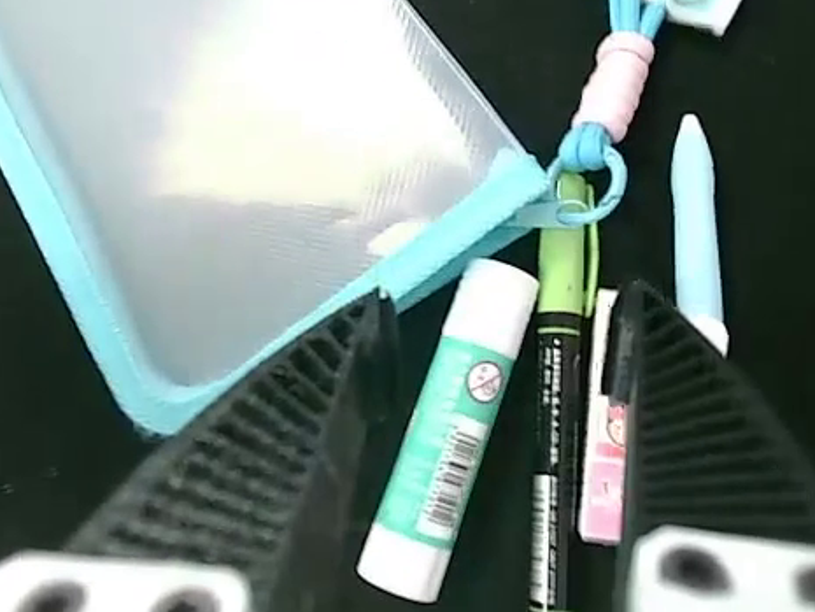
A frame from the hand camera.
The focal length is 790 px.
- Does a 0.9 centimeters opening suffice to grasp the glue stick across its width?
- nope
- From the image, estimate how long the glue stick really is. Answer in a sentence.
- I'd put the glue stick at 8.4 centimeters.
- In this picture, how far from the camera is the green pen? Answer in a sentence.
- It's roughly 21.5 centimeters from the lens.
